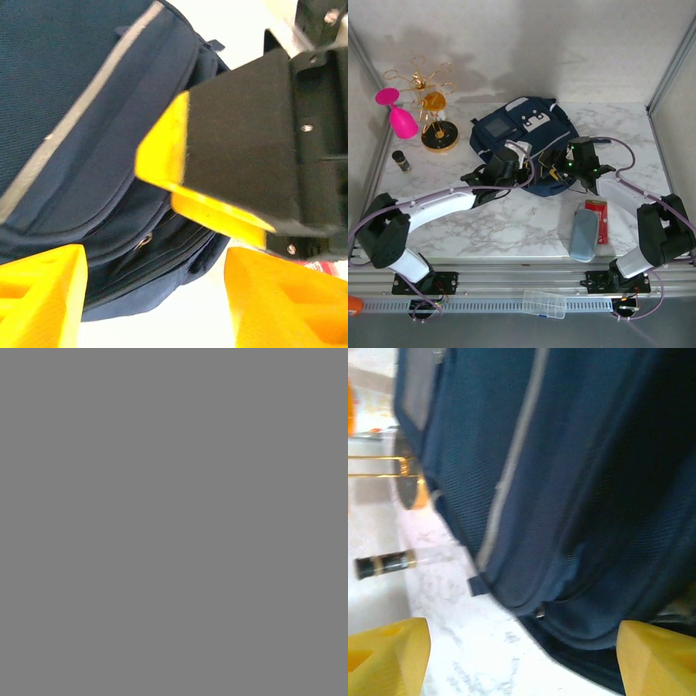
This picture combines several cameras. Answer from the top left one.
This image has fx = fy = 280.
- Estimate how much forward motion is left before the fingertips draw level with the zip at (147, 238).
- Estimated 8.3 centimetres.
